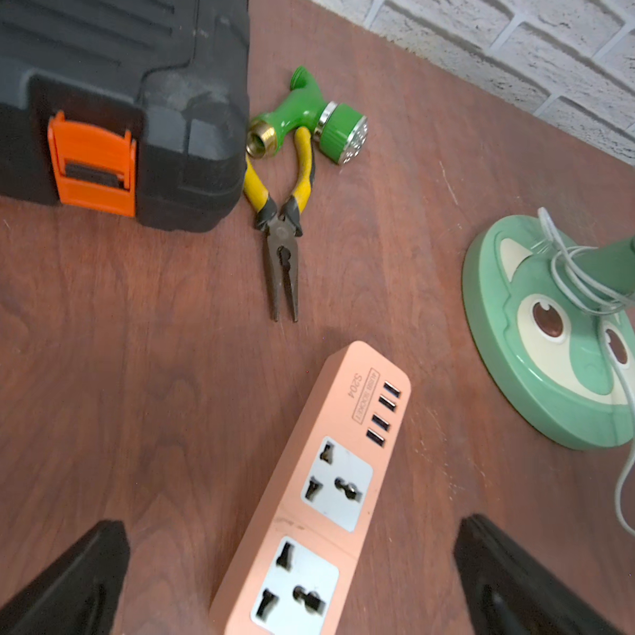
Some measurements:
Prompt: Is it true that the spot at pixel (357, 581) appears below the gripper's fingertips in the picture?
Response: yes

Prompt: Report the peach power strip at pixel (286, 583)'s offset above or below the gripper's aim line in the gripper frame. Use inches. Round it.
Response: down by 3

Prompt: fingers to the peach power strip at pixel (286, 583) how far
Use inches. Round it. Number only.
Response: 3

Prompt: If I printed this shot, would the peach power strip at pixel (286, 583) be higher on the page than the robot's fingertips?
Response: no

